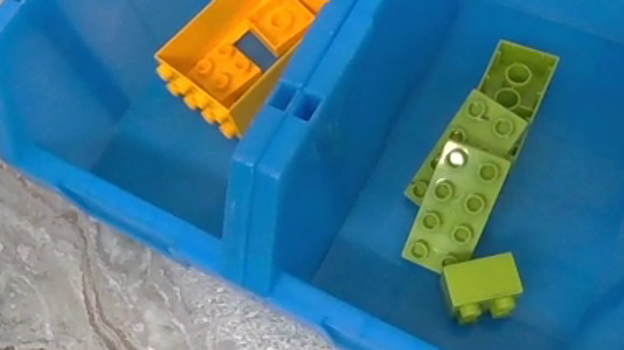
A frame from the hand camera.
Query: Estimate the width of the green brick at (459, 200): is it below 1cm?
A. No
B. Yes
Result: A
Query: What 3D move in camera directions (left/right, up/down, forward/back) takes the green brick at (459, 200) to the position of the orange lego at (268, 7)?
A. right: 9.4cm, up: 12.1cm, forward: 8.5cm
B. left: 9.4cm, down: 12.1cm, forward: 8.5cm
C. left: 9.4cm, up: 12.1cm, forward: 8.5cm
D. right: 9.4cm, down: 12.1cm, forward: 8.5cm
Result: C
